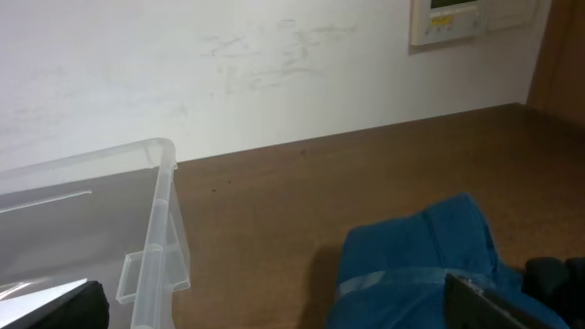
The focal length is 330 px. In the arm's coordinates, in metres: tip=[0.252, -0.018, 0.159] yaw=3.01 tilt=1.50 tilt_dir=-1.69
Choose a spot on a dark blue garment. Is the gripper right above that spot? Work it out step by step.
Dark blue garment: pixel (414, 271)
Where the gripper would land: below the image
Error right in the image ≈ 0.092 m
Error up in the image ≈ 0.100 m
Image right, in the arm's axes = (cos(yaw), sin(yaw)) = (cos(3.01), sin(3.01)) = (-0.991, 0.131)
Image up, in the arm's axes = (-sin(yaw), cos(yaw)) = (-0.131, -0.991)
Move = error right * image right + error up * image up = 0.092 * (-0.991, 0.131) + 0.100 * (-0.131, -0.991) = (-0.104, -0.087) m
Target = tip + move = (0.252, -0.018) + (-0.104, -0.087) = (0.148, -0.105) m
Length of the move = sqrt((-0.104)^2 + (-0.087)^2) = 0.136 m
Lined up (within 0.02 m)? 0.136 >= 0.02, so no
